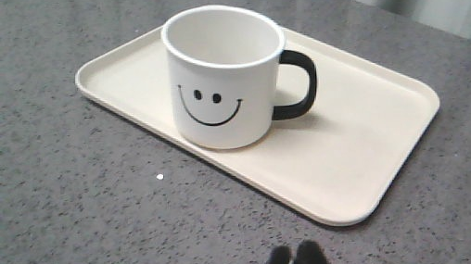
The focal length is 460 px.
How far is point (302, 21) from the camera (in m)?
0.576
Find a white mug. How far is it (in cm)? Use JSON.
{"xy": [225, 49], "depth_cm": 40.5}
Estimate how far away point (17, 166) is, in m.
0.353
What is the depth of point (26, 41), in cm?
47.8
